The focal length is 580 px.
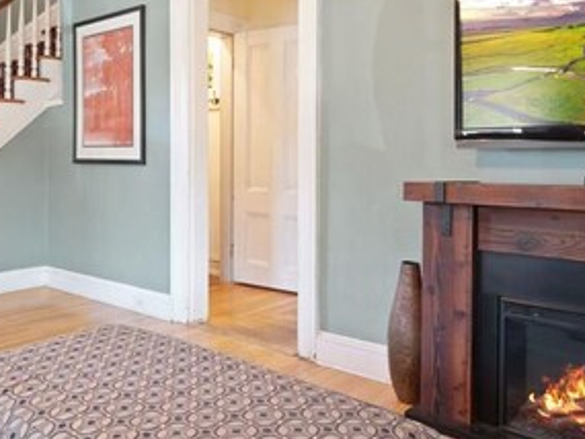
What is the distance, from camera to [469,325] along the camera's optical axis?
2.45 metres

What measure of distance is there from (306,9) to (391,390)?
1983 mm

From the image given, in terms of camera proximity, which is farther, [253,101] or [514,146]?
[253,101]

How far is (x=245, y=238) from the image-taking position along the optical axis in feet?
16.7

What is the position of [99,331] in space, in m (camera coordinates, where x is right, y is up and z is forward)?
(-0.71, -0.40, 2.11)

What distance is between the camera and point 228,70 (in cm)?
503

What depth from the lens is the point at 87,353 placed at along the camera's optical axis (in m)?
1.87

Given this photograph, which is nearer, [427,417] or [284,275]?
[427,417]

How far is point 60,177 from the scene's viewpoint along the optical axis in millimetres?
4735

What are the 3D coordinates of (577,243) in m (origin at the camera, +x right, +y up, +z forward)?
(1.00, -0.07, 2.20)

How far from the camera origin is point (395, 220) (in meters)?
2.90

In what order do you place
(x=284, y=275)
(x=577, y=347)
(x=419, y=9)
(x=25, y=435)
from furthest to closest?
(x=284, y=275)
(x=419, y=9)
(x=577, y=347)
(x=25, y=435)

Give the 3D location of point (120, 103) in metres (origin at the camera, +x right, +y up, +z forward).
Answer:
(-1.30, 0.88, 4.15)

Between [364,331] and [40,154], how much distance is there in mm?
3293

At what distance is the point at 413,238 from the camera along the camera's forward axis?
2.85 meters

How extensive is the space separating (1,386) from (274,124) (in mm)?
3519

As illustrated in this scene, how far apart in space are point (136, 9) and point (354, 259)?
2.41 metres

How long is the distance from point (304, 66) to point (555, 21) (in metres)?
1.28

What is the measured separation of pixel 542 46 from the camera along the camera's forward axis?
7.44 ft

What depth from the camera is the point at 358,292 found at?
308 cm

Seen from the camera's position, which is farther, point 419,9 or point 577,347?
point 419,9

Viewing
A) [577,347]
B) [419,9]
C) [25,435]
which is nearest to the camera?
[25,435]

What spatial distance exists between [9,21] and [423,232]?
13.2 feet
